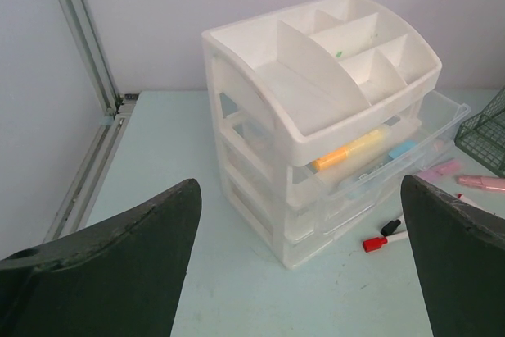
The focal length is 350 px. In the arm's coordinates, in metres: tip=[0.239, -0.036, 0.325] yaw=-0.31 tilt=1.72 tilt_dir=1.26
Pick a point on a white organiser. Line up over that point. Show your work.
White organiser: pixel (322, 68)
Going straight down, the gripper lands: below the picture
Error right in the picture ≈ 0.030 m
Error up in the picture ≈ 0.243 m
Picture right, in the arm's axes = (cos(yaw), sin(yaw)) = (cos(-0.31), sin(-0.31)) = (0.952, -0.305)
Picture up, in the arm's axes = (-sin(yaw), cos(yaw)) = (0.305, 0.952)
Move = error right · picture right + error up · picture up = 0.030 · (0.952, -0.305) + 0.243 · (0.305, 0.952) = (0.103, 0.222) m
Goal = tip + move = (0.239, -0.036) + (0.103, 0.222) = (0.342, 0.186) m
Length of the move = √(0.103² + 0.222²) = 0.245 m
Lined up before moving (within 0.02 m)? 0.245 ≥ 0.02, so no
